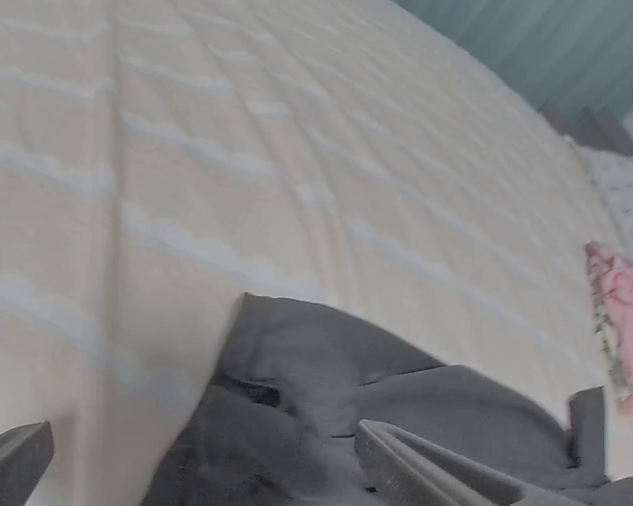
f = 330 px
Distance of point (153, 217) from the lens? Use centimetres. Close to 17.0 centimetres.
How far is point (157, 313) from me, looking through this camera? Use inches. It's 5.8 inches away.
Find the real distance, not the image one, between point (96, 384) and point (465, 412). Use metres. Estimated: 0.218 metres.
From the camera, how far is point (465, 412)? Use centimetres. It's 20.6 centimetres away.
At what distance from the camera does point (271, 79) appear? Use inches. Its depth is about 11.8 inches.
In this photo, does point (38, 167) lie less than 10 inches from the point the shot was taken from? yes
